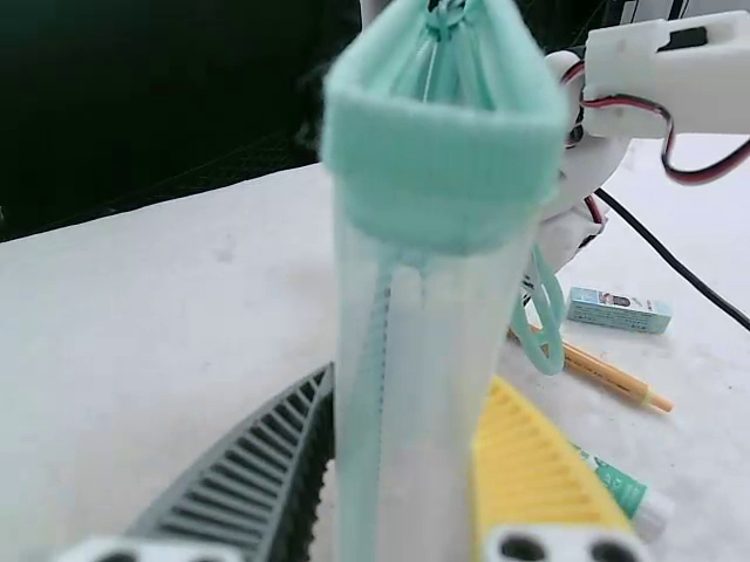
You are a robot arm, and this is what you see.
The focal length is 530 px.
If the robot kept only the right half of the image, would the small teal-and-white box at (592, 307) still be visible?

yes

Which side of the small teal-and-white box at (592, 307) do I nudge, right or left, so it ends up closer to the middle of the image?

right

